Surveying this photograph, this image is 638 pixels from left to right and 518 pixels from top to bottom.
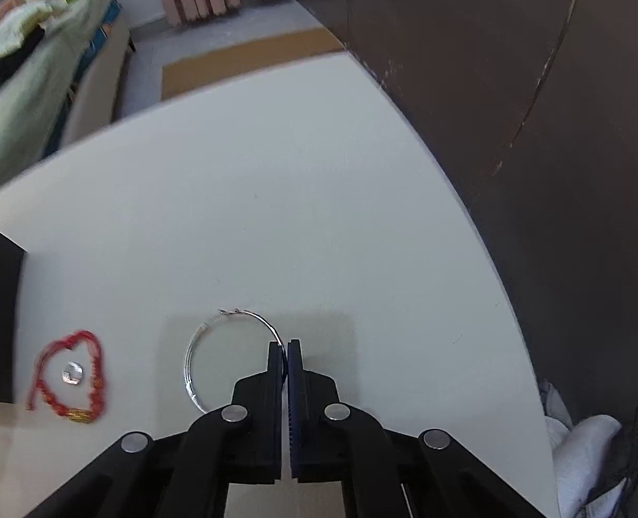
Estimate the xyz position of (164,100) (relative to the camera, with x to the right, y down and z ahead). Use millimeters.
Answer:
(-507, -550, 906)

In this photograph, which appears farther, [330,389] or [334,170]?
[334,170]

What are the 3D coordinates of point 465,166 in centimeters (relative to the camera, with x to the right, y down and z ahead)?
(33.3, -20.7, 65.1)

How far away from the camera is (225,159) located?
0.614 feet

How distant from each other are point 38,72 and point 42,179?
1.549 feet

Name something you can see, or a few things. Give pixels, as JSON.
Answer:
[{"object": "thin silver hoop", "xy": [196, 358]}, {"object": "red bracelet", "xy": [71, 379]}, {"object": "dark wall", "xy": [566, 118]}]

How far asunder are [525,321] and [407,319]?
592mm

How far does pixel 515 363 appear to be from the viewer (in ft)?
0.421

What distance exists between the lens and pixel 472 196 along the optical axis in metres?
0.659

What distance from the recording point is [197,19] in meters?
1.169

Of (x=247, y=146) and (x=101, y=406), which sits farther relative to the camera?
(x=247, y=146)

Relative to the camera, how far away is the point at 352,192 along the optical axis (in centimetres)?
17.2

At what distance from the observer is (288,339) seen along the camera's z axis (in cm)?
14.0

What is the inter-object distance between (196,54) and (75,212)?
3.955 ft

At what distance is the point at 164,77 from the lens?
3.190 feet

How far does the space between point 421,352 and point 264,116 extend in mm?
174

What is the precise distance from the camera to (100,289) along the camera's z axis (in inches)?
6.00
